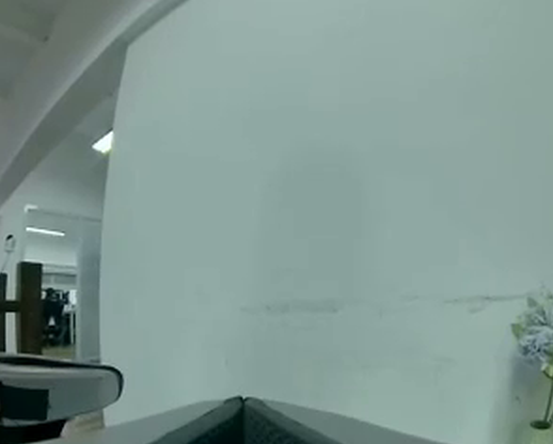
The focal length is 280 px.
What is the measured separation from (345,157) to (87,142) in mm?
3443

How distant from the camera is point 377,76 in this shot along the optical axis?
49.4 cm

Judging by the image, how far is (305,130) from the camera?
1.780 ft

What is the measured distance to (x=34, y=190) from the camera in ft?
10.222

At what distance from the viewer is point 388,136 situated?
465mm

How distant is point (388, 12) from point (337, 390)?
2.350 ft

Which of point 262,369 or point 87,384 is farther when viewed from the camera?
point 262,369

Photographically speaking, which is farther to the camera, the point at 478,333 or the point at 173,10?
the point at 173,10

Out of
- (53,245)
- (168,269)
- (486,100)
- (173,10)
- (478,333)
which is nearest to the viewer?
(478,333)

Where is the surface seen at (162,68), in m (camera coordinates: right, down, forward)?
(-0.359, -0.511, 0.848)

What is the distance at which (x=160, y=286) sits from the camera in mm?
654

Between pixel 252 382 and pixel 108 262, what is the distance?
0.608 m

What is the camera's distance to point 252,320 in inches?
20.23

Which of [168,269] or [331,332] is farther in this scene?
[168,269]

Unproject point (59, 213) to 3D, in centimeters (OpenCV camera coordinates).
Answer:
(-305.6, -20.4, 339.8)

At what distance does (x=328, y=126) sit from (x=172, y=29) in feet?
2.514

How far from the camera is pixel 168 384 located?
22.91 inches

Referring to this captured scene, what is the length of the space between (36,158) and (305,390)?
2.391 meters

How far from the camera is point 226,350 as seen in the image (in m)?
0.526

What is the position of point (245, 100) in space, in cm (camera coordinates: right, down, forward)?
(-6.7, -27.9, 63.4)

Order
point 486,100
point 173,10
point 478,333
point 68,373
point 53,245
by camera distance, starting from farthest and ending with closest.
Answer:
point 53,245 > point 173,10 > point 486,100 > point 478,333 > point 68,373

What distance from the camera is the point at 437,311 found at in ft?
1.229

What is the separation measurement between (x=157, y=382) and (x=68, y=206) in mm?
3988
